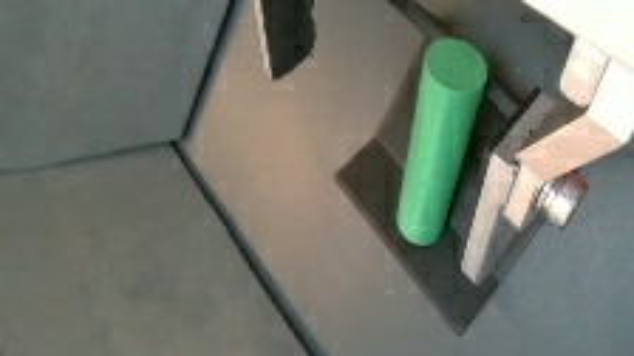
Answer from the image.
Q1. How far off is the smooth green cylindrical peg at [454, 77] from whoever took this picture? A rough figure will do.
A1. Maybe 9 in.

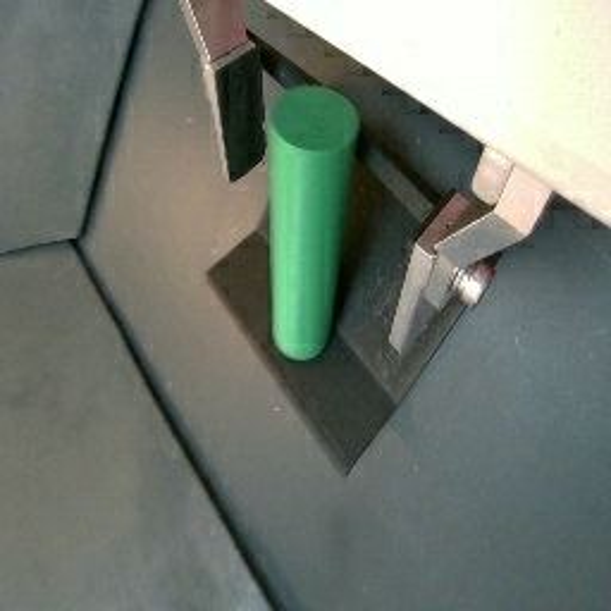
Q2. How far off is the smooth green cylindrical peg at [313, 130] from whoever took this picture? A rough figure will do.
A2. Maybe 5 in.

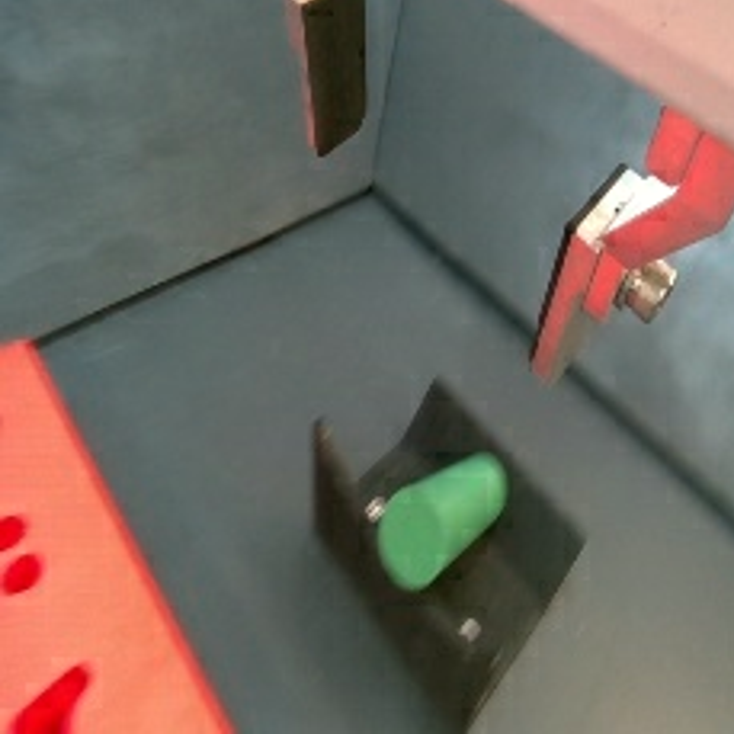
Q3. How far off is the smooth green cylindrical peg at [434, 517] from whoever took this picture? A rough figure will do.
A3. Maybe 9 in.

